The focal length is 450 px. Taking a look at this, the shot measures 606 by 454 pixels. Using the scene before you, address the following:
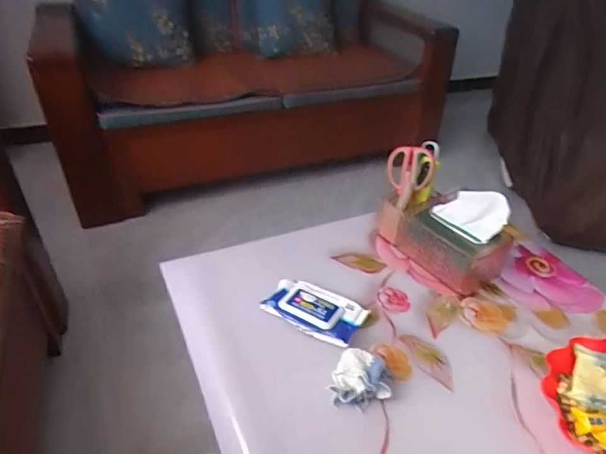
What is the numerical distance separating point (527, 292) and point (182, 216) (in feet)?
3.880

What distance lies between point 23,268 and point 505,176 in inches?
67.85

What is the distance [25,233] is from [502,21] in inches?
84.05

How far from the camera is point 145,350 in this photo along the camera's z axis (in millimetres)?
1523

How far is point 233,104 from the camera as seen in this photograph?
4.936 ft

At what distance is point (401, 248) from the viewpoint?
853 millimetres

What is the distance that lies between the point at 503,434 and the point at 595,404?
13.4 centimetres

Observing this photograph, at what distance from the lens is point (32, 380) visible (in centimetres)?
106.3

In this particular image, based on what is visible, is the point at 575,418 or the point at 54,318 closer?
the point at 575,418

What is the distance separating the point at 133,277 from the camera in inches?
62.10

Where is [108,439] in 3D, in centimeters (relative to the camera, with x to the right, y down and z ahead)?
(-40.4, 44.3, 94.3)

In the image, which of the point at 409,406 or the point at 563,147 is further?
the point at 563,147

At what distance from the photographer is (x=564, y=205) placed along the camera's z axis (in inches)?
62.96

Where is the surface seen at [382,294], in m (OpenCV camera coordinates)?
(0.138, 0.117, 0.765)

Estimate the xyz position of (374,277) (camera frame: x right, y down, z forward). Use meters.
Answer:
(0.129, 0.091, 0.795)

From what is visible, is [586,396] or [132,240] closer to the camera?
[586,396]

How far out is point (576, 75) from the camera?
4.939ft

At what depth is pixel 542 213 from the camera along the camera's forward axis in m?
1.654

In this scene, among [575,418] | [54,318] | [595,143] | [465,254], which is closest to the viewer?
[575,418]

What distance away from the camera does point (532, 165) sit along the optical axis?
1.650 meters

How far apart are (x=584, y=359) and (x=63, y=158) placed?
5.346 ft

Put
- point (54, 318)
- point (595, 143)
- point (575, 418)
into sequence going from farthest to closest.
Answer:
1. point (595, 143)
2. point (54, 318)
3. point (575, 418)

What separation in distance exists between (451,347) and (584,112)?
1.303 m
